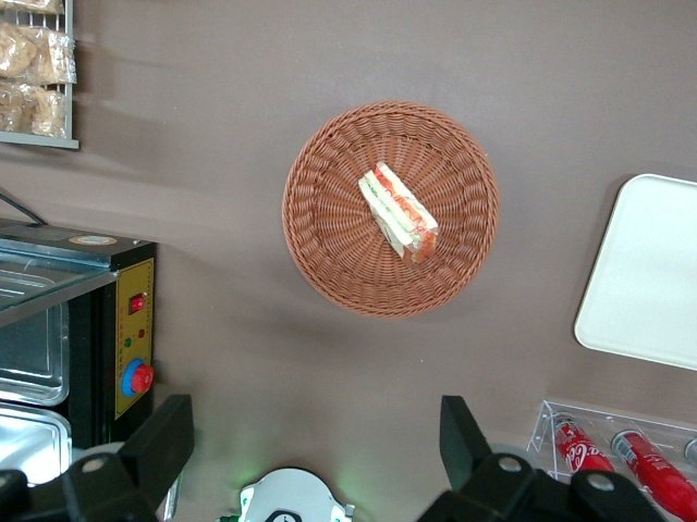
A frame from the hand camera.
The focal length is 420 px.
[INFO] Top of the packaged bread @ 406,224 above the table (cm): 13.4
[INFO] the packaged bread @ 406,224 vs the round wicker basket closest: packaged bread
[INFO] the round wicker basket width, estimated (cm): 29.2
